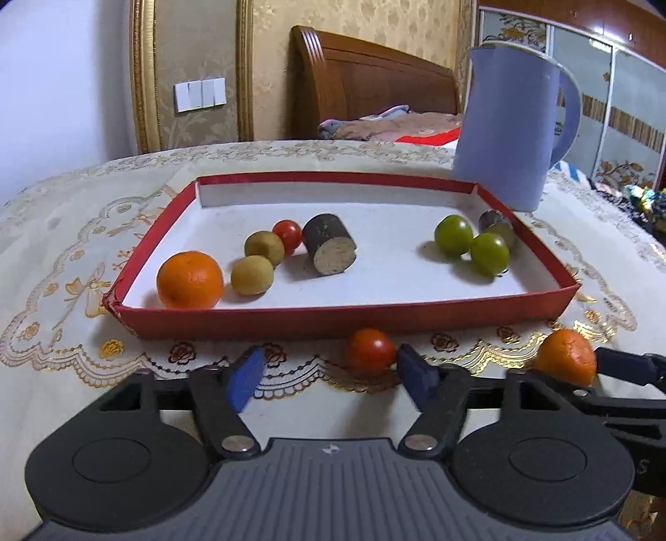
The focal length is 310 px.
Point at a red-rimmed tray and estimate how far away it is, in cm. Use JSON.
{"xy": [398, 286], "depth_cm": 22.4}
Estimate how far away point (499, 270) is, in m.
0.23
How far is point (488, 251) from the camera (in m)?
0.23
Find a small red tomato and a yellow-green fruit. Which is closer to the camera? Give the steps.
Small red tomato: pixel (371, 350), depth ≈ 15.3 cm
Yellow-green fruit: pixel (253, 273), depth ≈ 19.8 cm
Depths: 15.3 < 19.8
Closer to the camera: small red tomato
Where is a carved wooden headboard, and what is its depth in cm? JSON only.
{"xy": [345, 78], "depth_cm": 114.1}
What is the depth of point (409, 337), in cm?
18.6
